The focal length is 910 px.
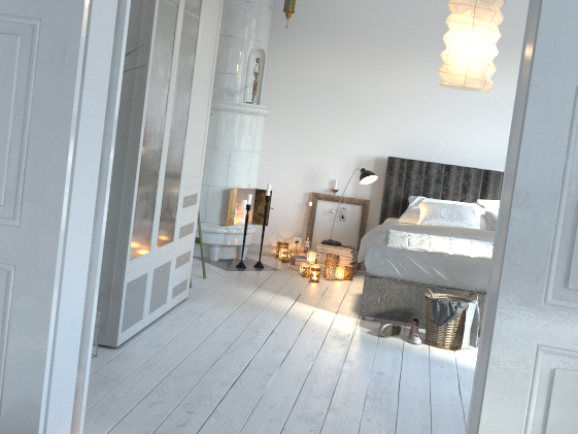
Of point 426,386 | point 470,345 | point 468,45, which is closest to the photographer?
point 426,386

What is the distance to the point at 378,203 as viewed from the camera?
8.22 meters

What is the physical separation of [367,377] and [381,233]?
2070 mm

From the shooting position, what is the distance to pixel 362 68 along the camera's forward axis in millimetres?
8124

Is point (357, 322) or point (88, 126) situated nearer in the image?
point (88, 126)

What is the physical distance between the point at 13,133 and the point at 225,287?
13.4 feet

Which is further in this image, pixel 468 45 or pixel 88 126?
pixel 468 45

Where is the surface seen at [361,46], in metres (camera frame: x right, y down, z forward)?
(0.64, -1.52, 8.11)

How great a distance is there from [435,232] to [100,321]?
9.81 ft

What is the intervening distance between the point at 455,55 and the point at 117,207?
2.07m

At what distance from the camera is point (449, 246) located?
6036mm

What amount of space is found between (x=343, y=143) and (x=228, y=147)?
117 centimetres

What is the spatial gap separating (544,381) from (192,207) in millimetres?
3674

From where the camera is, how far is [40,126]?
2667 millimetres

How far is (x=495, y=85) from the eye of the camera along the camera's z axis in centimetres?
797

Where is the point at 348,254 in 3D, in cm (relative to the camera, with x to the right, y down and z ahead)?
(51, 32, 781)

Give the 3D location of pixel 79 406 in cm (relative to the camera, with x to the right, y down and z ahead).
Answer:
(-70, 63, 311)

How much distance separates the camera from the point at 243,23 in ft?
24.8

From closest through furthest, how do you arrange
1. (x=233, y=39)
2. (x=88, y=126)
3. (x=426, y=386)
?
1. (x=88, y=126)
2. (x=426, y=386)
3. (x=233, y=39)

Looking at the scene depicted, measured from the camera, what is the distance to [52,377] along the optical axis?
9.29 feet

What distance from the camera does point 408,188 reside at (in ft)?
26.3

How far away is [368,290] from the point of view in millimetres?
6087

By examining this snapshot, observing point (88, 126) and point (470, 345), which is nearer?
point (88, 126)
